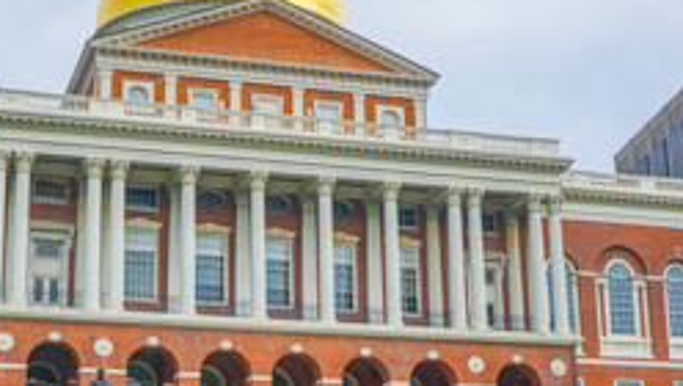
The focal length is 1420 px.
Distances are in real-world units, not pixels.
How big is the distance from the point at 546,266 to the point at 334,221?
8.48 meters

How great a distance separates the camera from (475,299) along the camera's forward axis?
5115 cm

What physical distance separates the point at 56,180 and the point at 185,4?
415 inches

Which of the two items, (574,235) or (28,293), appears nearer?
(28,293)

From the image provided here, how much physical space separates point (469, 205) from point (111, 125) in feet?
44.0

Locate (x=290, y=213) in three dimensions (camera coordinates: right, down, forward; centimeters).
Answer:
(-187, 75, 5179)

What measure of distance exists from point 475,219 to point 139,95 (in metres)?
13.2

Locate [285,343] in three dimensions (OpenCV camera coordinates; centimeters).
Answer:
(-193, 509, 4815)

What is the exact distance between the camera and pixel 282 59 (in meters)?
54.6

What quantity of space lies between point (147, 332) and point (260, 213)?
591 centimetres

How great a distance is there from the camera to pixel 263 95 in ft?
177

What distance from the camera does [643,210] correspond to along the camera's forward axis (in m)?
58.0

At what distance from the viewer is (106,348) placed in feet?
150

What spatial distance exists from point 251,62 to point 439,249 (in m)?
9.98

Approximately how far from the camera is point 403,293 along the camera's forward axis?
53112 millimetres

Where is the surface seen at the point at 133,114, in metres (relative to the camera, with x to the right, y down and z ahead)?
(-7.23, -2.73, 48.97)

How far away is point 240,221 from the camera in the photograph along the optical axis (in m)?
50.5

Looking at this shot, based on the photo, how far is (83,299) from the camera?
46.6 m

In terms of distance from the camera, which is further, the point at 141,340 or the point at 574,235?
the point at 574,235

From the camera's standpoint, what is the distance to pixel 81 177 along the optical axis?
4891 cm
